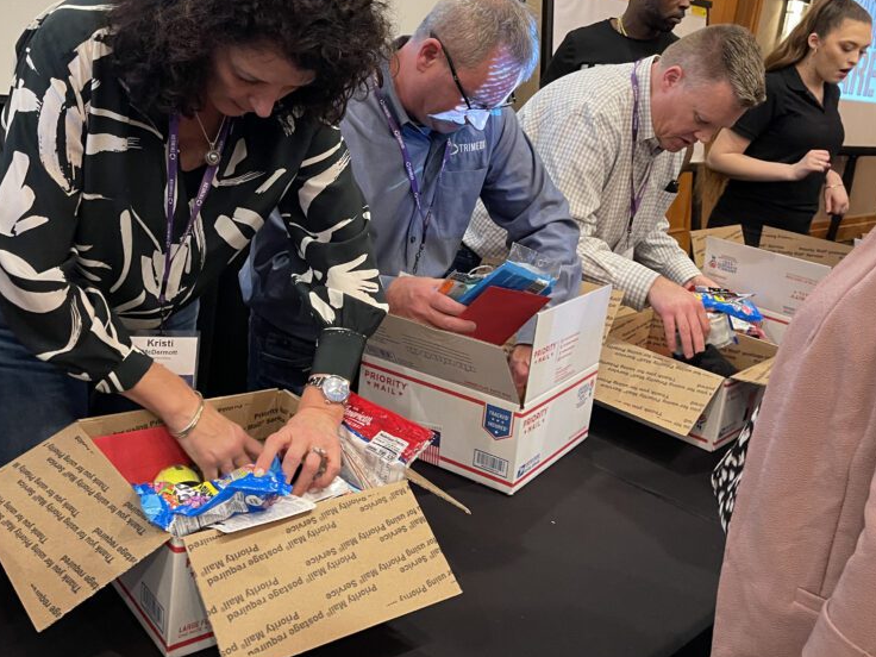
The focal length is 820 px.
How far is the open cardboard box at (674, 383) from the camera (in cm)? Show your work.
Edge pixels: (602, 347), (762, 393)
Real size ≈ 27.8 cm
Apparent size = sqrt((762 - 602)^2 + (393 - 347)^2) = 166 px
Distance from the camera = focal length * real size / apparent size = 820 * 27.8 / 166 = 137.3 cm
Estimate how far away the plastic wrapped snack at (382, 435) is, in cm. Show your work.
Edge pixels: (346, 408), (428, 447)
Real size ≈ 11.3 cm
Apparent size = sqrt((428 - 346)^2 + (447 - 408)^2) = 91 px
Distance from the camera = focal length * real size / apparent size = 820 * 11.3 / 91 = 101.8 cm
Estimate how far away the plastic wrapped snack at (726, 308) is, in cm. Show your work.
Edge pixels: (698, 296), (763, 315)
Real size ≈ 13.4 cm
Apparent size = sqrt((763 - 698)^2 + (315 - 296)^2) = 68 px
Distance from the camera = focal length * real size / apparent size = 820 * 13.4 / 68 = 161.6 cm
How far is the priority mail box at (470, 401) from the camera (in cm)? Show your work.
Edge pixels: (357, 390), (595, 388)
Real size ≈ 34.1 cm
Apparent size = sqrt((595 - 357)^2 + (390 - 388)^2) = 238 px
Distance from the camera = focal length * real size / apparent size = 820 * 34.1 / 238 = 117.5 cm
